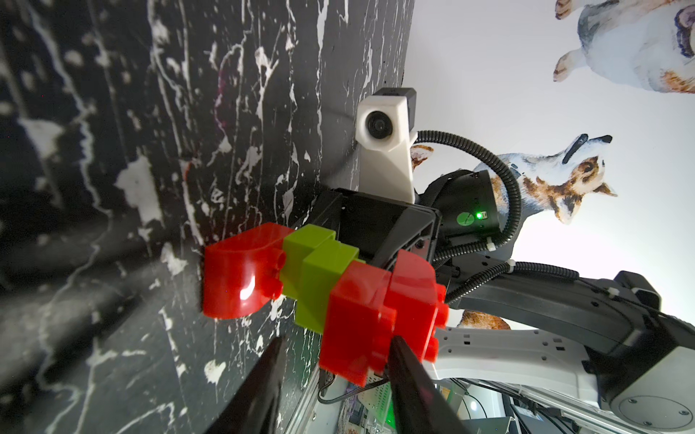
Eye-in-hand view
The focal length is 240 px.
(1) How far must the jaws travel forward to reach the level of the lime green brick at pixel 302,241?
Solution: approximately 41 mm
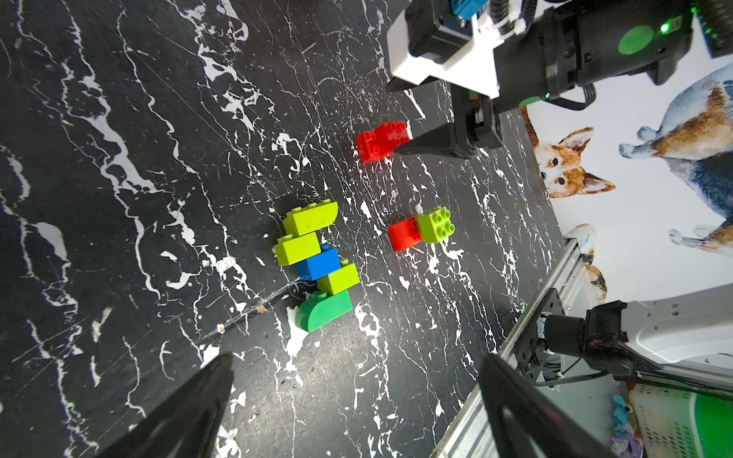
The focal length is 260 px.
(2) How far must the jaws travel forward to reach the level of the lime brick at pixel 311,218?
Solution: approximately 146 mm
